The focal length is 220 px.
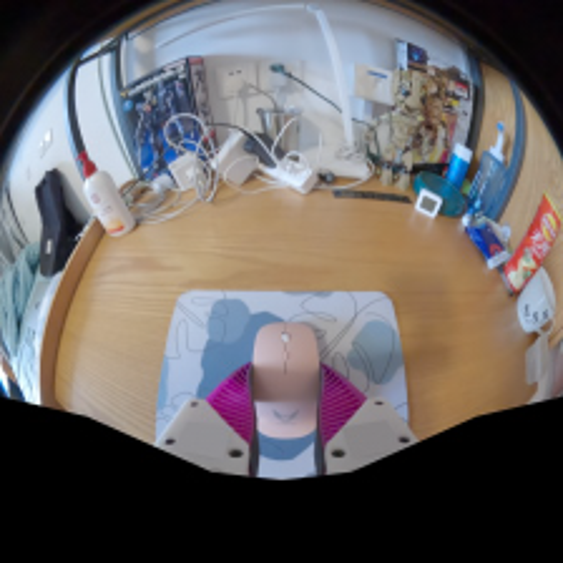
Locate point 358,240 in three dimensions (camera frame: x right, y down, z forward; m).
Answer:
(0.108, -0.058, 0.296)

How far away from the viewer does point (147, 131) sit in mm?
335

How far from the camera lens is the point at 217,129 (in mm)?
415

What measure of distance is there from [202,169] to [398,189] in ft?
1.283

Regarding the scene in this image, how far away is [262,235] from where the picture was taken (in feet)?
1.027

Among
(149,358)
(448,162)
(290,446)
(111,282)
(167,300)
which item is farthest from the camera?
(448,162)

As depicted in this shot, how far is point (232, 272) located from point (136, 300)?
5.92 inches

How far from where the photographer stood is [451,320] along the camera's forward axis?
21.6cm

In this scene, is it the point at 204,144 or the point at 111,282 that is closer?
the point at 111,282

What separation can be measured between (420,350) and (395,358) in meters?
0.036

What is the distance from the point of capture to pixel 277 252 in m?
0.293

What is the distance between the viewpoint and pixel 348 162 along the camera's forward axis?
0.391 metres

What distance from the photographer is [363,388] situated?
0.615ft

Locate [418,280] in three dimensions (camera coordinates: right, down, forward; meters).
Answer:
(0.182, -0.001, 0.253)

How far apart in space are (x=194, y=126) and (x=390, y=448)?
0.537 metres

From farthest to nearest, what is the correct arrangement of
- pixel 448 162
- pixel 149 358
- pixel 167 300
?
pixel 448 162 → pixel 167 300 → pixel 149 358

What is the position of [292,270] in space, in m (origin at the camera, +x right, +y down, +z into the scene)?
(0.013, -0.013, 0.274)

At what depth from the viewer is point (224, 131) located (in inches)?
16.59

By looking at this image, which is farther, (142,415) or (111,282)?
(111,282)

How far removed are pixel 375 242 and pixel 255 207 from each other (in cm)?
20.1

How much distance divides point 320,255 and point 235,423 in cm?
23.7

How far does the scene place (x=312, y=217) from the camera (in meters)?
0.329

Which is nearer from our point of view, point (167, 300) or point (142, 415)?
point (142, 415)
